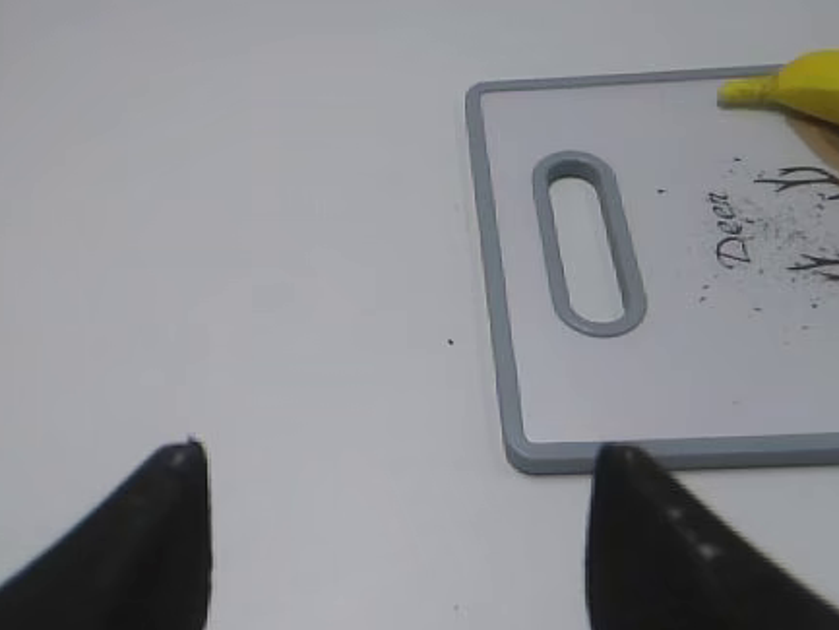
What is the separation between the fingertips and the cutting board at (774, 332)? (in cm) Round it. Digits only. 32
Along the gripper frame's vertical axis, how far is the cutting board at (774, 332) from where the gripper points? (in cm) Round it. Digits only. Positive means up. -9
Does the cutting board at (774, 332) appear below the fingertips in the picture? no
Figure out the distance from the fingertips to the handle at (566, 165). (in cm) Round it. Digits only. 36
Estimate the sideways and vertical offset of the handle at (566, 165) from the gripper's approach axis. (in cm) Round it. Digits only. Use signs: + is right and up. 9, -4
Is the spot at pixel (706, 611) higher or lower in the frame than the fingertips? lower
